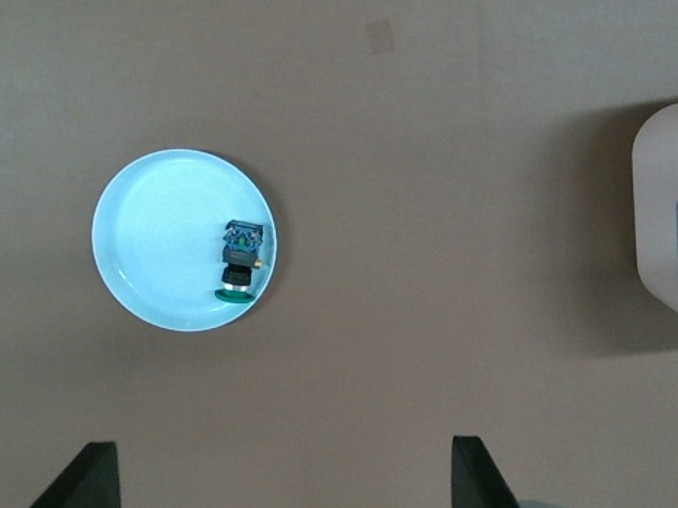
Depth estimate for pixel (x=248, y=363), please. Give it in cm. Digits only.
59.8
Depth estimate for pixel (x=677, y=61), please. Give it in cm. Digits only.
53.3
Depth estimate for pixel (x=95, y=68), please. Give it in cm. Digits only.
53.4
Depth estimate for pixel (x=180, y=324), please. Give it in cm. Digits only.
57.5
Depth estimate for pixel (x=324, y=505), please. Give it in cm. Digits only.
63.3
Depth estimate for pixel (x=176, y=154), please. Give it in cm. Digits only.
53.9
